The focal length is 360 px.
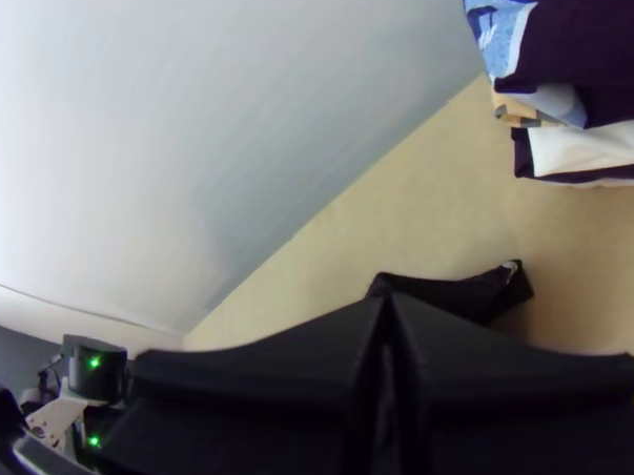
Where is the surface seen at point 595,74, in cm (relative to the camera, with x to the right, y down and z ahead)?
(9.8, -5.9, 9.2)

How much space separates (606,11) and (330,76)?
403 mm

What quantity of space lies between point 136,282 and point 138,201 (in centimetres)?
34.8

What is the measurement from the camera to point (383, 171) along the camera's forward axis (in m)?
0.414

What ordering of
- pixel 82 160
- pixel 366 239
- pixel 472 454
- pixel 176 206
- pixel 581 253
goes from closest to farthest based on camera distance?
pixel 472 454 < pixel 581 253 < pixel 366 239 < pixel 82 160 < pixel 176 206

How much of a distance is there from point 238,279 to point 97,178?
44.0 cm

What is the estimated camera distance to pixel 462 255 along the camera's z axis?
304 millimetres

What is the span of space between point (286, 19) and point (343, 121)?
18.6 centimetres

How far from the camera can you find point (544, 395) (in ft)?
0.108

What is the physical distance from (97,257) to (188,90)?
0.541m

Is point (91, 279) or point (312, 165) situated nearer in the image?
point (312, 165)

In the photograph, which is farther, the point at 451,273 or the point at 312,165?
the point at 312,165

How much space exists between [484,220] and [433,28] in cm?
27.8

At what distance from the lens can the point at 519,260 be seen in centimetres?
25.6

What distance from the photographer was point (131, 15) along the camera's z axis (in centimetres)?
33.6

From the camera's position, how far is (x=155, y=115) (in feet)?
1.538

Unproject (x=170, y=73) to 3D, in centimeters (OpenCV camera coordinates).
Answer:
(-20.4, -20.8, 41.6)

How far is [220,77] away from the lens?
17.15 inches

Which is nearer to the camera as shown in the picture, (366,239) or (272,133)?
(366,239)

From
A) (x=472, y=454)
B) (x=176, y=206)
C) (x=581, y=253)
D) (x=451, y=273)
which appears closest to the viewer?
(x=472, y=454)

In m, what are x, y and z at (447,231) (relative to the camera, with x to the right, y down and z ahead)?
(0.121, -0.005, 0.323)

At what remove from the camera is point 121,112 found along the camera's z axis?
1.488ft

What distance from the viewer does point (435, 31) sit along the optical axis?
0.399 metres
